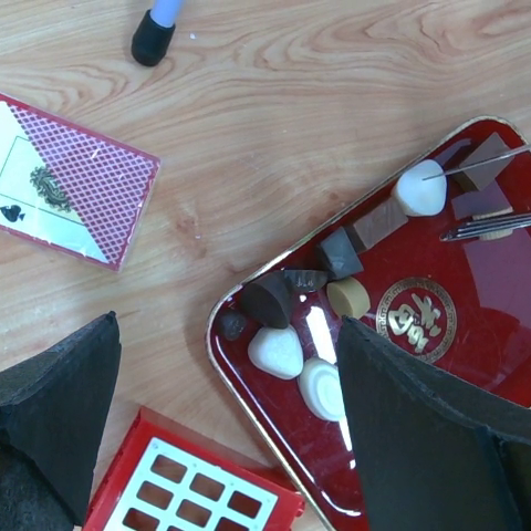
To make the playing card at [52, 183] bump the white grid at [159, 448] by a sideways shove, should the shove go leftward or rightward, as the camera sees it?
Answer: rightward
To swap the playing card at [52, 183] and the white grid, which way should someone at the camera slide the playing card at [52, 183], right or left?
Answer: right
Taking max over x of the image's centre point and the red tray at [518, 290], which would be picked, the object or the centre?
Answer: the object
